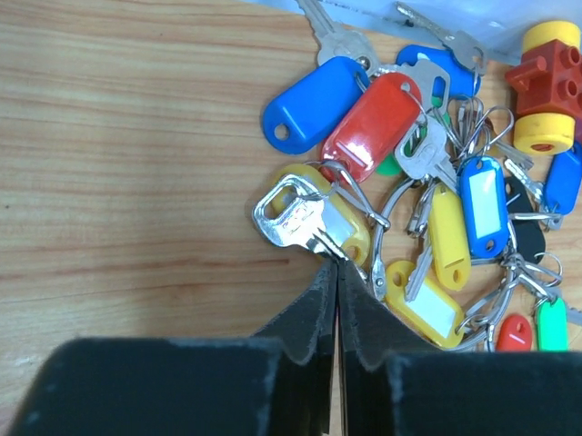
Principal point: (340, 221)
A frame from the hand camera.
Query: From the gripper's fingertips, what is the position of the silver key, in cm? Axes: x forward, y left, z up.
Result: -1.2, 1.3, 2.0
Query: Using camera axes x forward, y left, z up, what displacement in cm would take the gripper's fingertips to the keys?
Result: 2.3, -6.3, 2.9
